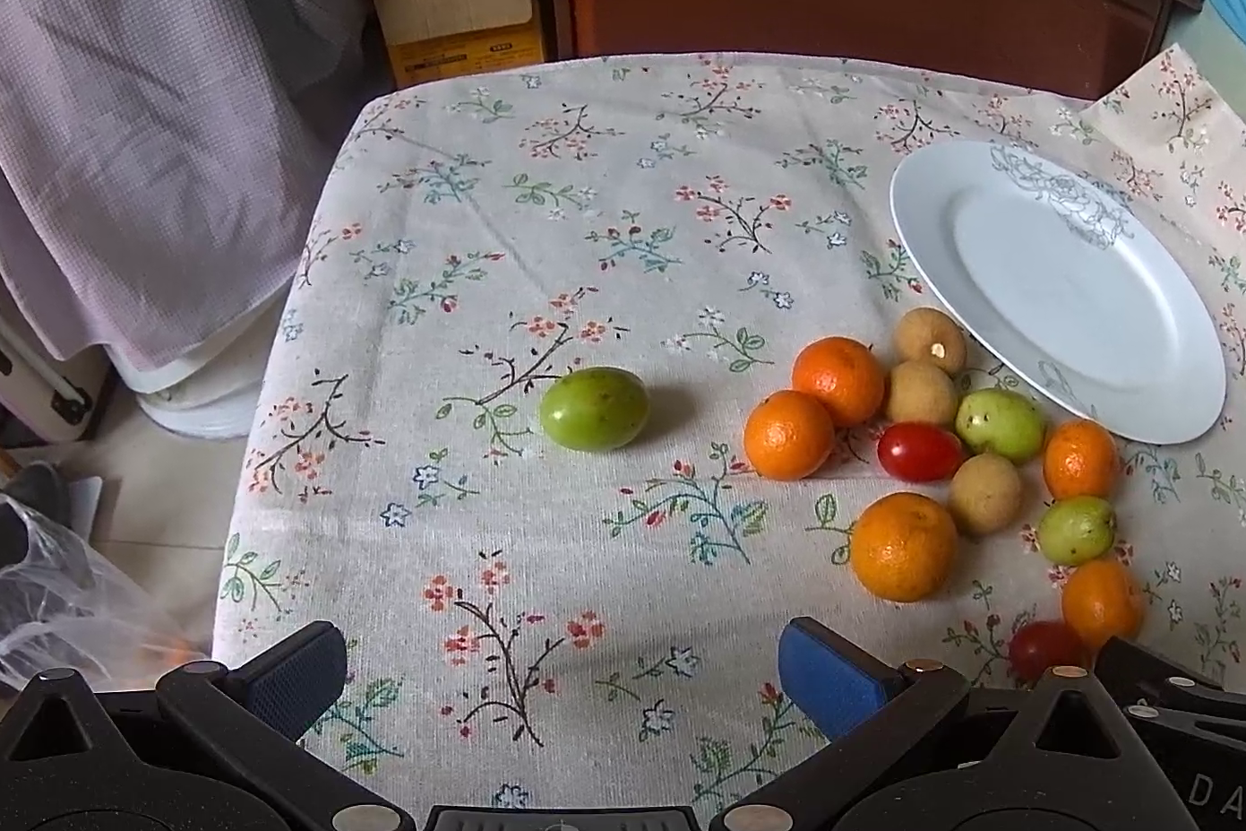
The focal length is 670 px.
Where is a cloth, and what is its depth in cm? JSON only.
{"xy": [560, 628], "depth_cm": 18.9}
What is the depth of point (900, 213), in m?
0.257
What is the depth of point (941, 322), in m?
0.212
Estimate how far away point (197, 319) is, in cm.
49.2
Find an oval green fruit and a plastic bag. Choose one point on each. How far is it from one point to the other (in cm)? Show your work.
Oval green fruit: pixel (595, 410), depth ≈ 20.4 cm
Plastic bag: pixel (42, 600), depth ≈ 40.4 cm
Gap across the image ≈ 44.2 cm
Depth gap = 40.4 − 20.4 = 20.0 cm
Straight-line distance = √(gap across the image² + depth gap²) = √(44.2² + 20.0²) = 48.5 cm
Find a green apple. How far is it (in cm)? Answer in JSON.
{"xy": [1002, 422], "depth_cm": 19.3}
